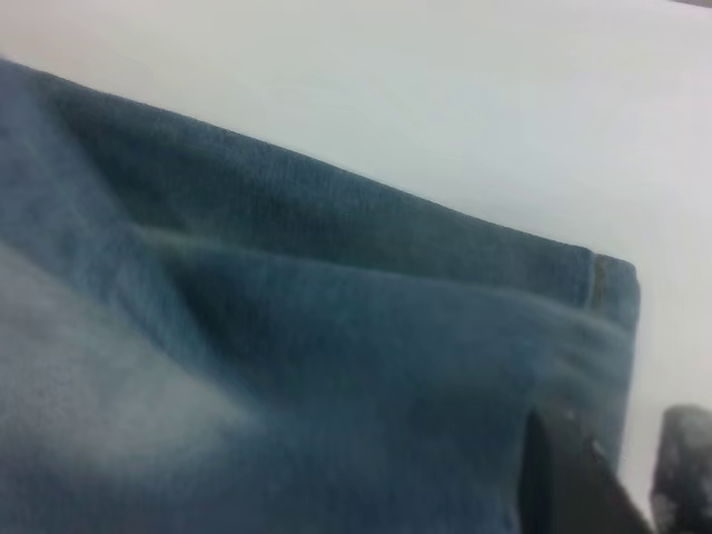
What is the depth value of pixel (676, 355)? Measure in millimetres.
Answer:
Depth: 253mm.
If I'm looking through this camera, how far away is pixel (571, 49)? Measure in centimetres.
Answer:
Its depth is about 29.3cm.
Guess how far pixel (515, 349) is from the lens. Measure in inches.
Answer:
It's roughly 10.0in from the lens.
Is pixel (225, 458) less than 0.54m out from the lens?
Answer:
Yes
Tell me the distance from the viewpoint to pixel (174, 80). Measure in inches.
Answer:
11.4in from the camera.
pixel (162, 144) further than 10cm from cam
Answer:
Yes
